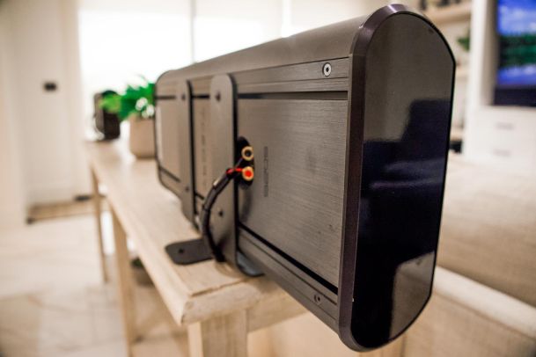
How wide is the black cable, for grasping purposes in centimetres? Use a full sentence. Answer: Width-wise, the black cable comes in at 0.9 cm.
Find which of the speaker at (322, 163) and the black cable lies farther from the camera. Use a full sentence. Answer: Of the speaker at (322, 163) and the black cable, the one farther from the camera is the black cable.
